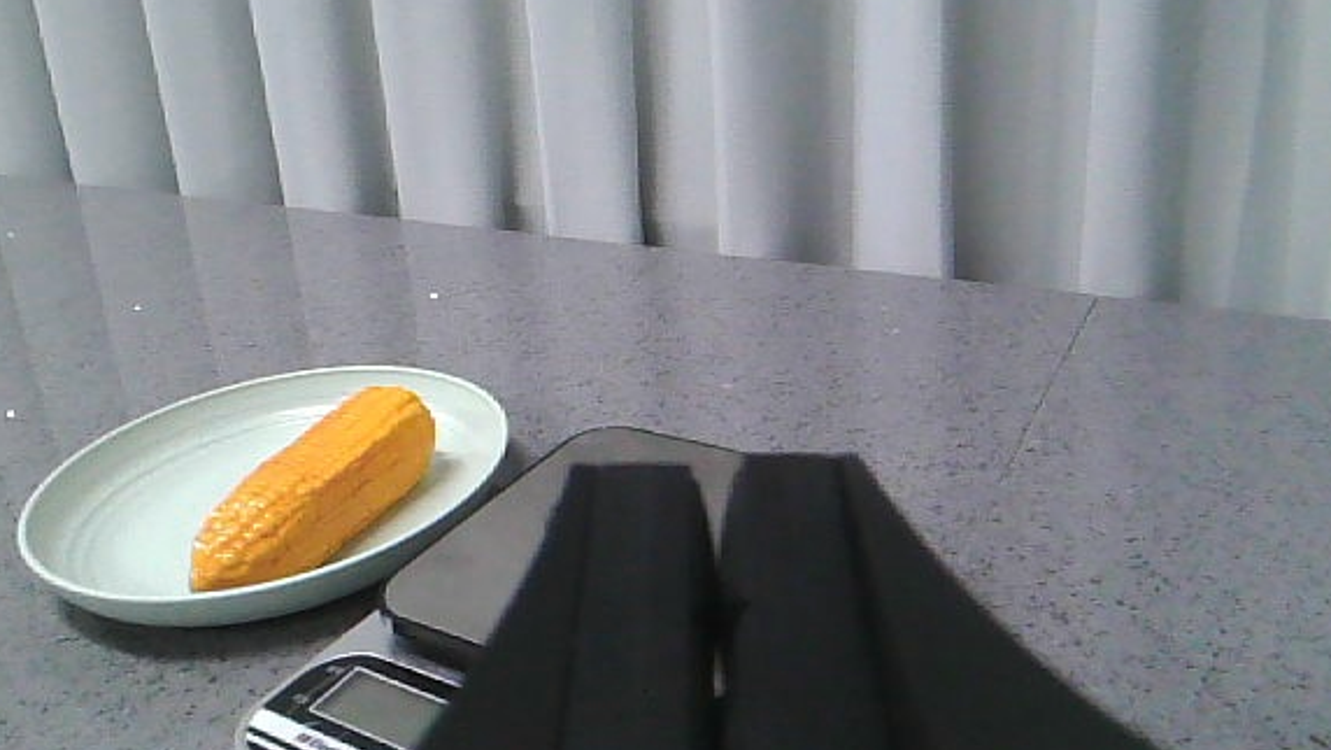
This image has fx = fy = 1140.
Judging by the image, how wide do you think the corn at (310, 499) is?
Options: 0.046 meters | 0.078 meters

0.046 meters

